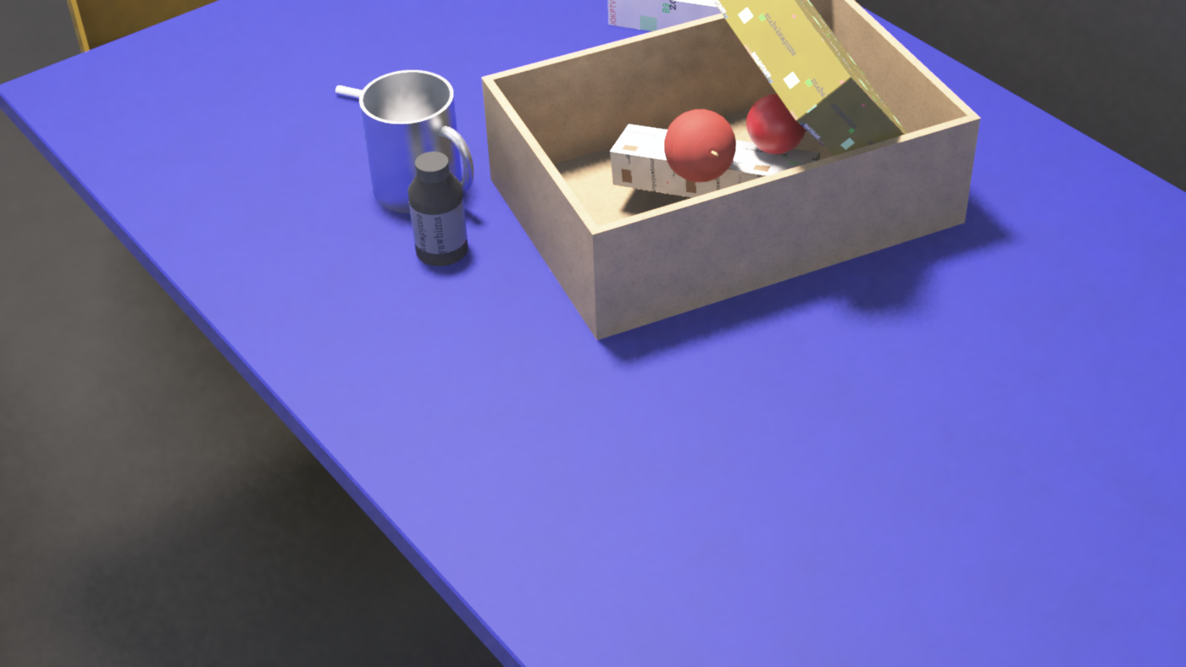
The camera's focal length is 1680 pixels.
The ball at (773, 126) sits 1.51m from the camera.
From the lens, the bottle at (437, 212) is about 1.52m away.
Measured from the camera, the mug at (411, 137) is 1.56m away.
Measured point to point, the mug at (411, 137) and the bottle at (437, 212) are 0.09m apart.
